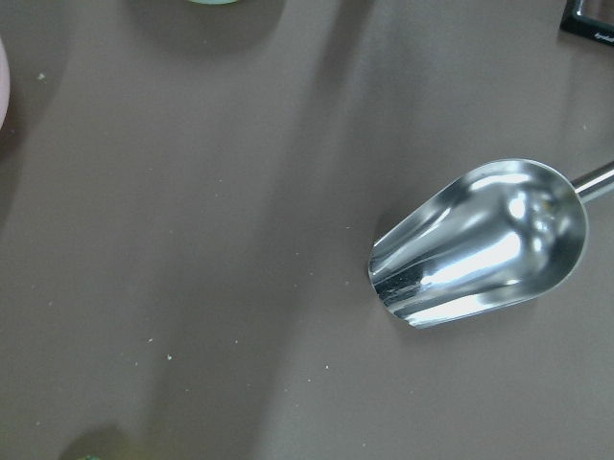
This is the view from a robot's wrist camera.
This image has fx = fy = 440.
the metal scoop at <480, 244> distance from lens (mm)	318
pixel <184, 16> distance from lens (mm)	363
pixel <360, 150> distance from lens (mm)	349
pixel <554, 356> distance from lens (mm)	329
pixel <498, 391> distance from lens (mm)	326
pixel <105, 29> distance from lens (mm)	362
